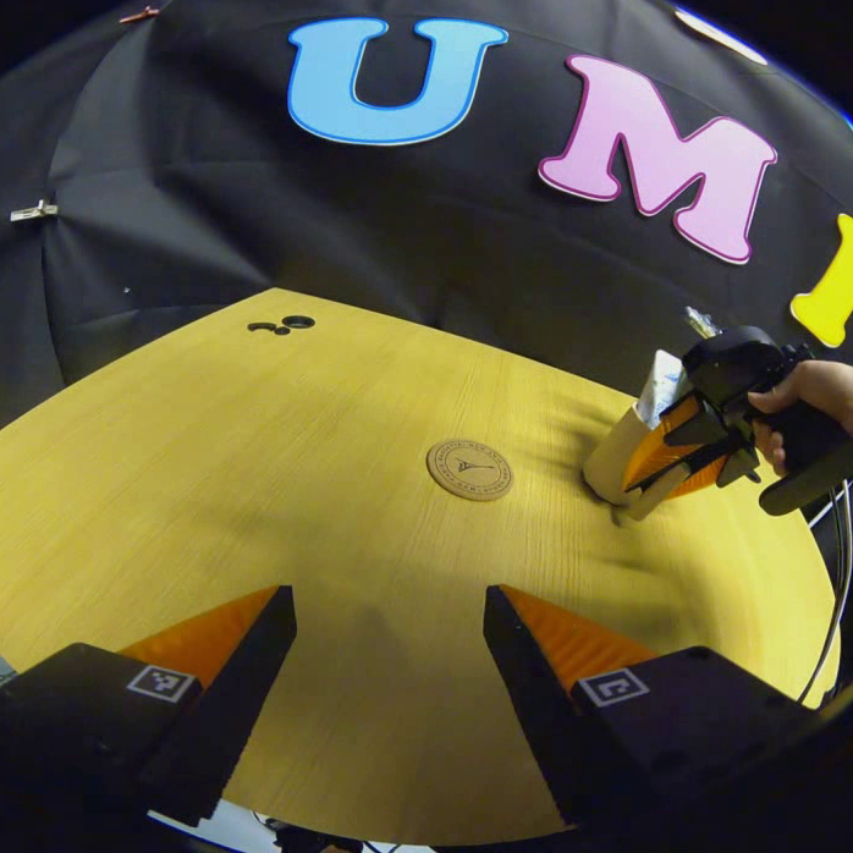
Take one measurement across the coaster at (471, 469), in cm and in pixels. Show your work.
True span ≈ 9.1 cm
Edge pixels: (426, 455), (512, 484)
Span in the image = sqrt((512 - 426)^2 + (484 - 455)^2) = 91 px
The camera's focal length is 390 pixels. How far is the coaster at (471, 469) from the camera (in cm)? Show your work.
Depth = focal length * true span / span in the image = 390 * 9.1 / 91 = 39.0 cm
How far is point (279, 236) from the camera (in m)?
0.60
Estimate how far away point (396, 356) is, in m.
0.55
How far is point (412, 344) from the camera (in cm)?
59.7
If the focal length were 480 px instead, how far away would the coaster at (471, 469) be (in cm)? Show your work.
Depth = focal length * true span / span in the image = 480 * 9.1 / 91 = 48.0 cm
